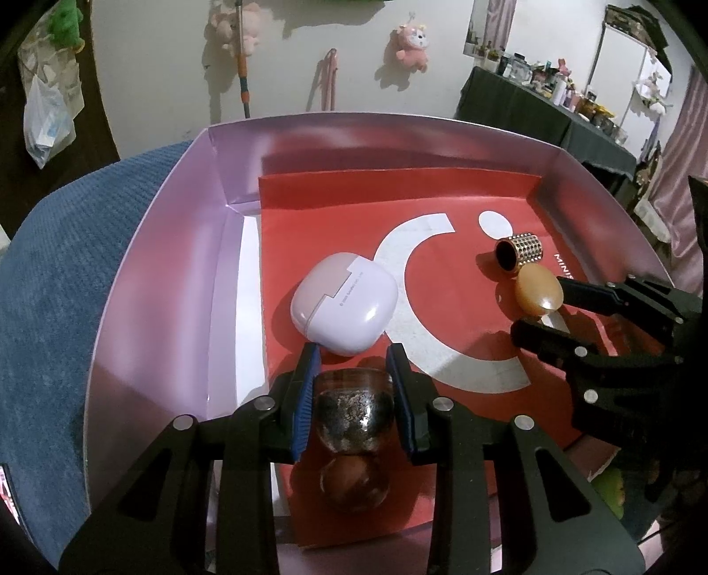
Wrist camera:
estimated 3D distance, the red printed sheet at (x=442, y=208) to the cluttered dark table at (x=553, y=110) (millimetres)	1116
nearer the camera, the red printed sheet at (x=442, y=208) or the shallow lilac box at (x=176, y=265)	shallow lilac box
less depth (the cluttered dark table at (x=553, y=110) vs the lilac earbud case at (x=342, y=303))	lilac earbud case
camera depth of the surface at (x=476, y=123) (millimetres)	1173
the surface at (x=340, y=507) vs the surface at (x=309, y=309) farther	surface at (x=309, y=309)
